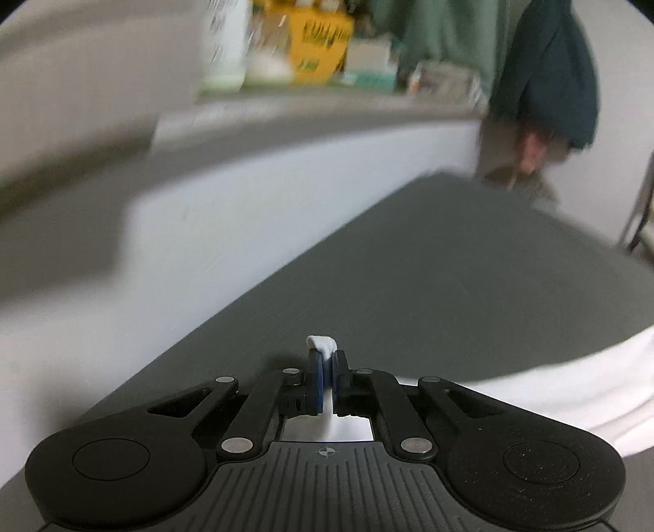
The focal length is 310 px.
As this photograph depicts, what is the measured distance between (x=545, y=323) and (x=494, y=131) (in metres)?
1.31

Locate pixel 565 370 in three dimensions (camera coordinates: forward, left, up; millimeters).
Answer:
(185, -199, -75)

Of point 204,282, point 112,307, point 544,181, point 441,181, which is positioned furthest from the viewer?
point 544,181

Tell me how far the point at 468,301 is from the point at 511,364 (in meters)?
0.07

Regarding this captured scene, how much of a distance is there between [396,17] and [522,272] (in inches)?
46.06

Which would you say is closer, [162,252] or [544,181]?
[162,252]

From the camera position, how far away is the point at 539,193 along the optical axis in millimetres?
1277

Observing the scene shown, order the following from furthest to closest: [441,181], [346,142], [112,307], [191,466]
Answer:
[441,181] > [346,142] > [112,307] > [191,466]

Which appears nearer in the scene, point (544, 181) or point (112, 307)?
point (112, 307)

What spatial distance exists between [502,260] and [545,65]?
1073 mm

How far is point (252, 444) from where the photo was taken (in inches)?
2.42

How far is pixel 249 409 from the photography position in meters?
0.07

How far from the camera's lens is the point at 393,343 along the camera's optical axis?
0.21m

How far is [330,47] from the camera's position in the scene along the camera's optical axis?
0.60 meters

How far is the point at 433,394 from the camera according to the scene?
0.257 ft

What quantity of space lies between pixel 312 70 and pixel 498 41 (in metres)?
0.81

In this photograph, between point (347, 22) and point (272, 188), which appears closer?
point (272, 188)

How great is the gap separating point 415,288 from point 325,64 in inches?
25.37

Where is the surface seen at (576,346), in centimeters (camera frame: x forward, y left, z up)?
(20.6, -23.3, -6.2)

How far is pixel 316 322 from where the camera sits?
0.718ft

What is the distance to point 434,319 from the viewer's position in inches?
8.98

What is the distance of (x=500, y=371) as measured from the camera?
0.19m

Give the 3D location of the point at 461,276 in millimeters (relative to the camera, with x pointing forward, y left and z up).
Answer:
(276, -134, 2)
